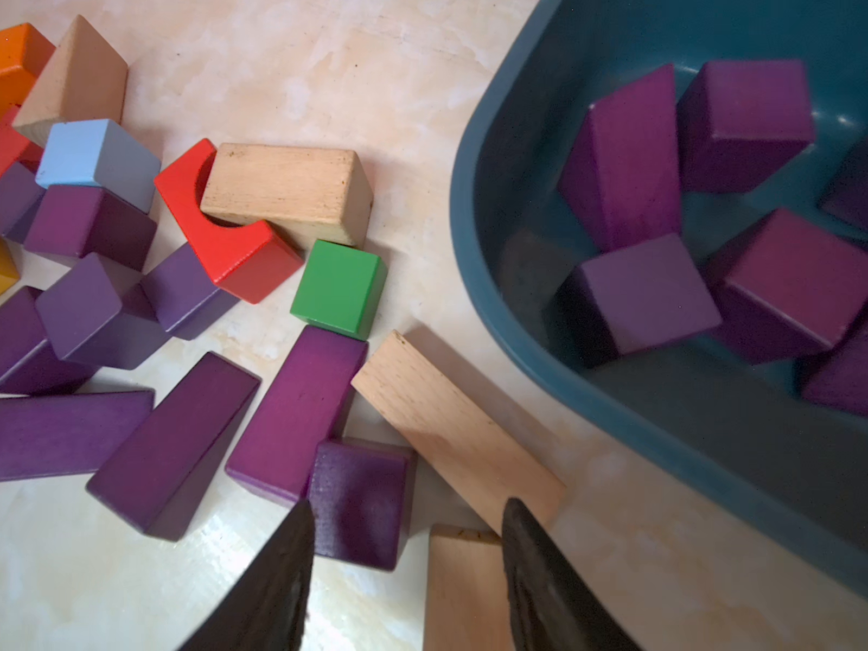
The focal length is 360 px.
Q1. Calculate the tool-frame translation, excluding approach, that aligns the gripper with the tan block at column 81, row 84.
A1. 163 millimetres to the left / 102 millimetres up

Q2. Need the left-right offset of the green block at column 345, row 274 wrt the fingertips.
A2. 24 millimetres to the left

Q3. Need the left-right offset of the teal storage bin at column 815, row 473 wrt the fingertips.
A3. 129 millimetres to the right

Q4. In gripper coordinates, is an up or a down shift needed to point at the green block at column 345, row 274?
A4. up

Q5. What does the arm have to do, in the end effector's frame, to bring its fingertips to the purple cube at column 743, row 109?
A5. 109 millimetres to the right / 90 millimetres up / 71 millimetres forward

